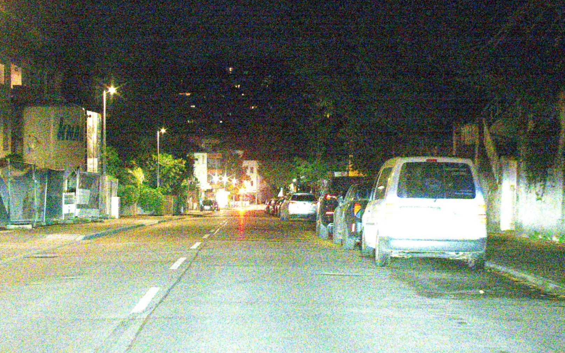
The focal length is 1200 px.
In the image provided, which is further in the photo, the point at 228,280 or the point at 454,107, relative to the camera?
the point at 454,107

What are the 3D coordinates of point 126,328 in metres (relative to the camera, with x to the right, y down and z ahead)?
(-1.46, 1.41, 11.23)

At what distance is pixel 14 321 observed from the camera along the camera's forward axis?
11.8 meters

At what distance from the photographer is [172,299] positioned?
13.8m

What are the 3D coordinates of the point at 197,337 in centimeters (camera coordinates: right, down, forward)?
(-75, 141, 1063)

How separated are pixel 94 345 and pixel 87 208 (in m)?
36.7

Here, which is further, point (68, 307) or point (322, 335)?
point (68, 307)

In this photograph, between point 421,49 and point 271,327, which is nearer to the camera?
point 271,327

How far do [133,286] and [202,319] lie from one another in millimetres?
3397

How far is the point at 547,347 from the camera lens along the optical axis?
1020 centimetres

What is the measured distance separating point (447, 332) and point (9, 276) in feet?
25.8

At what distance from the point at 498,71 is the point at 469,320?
1486cm

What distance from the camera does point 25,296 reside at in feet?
46.1

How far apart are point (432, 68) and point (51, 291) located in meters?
23.7

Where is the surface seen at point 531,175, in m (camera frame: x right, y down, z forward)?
(5.71, -0.02, 27.62)

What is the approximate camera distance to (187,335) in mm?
10700

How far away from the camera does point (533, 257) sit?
65.7 ft

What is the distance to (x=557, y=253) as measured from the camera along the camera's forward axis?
20.5 metres

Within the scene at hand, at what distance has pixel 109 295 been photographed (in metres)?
14.1

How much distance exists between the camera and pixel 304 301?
541 inches

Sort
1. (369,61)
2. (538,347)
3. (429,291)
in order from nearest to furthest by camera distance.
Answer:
(538,347) → (429,291) → (369,61)

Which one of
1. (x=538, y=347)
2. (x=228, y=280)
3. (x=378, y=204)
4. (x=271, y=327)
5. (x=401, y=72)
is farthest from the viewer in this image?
(x=401, y=72)

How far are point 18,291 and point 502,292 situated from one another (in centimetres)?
602
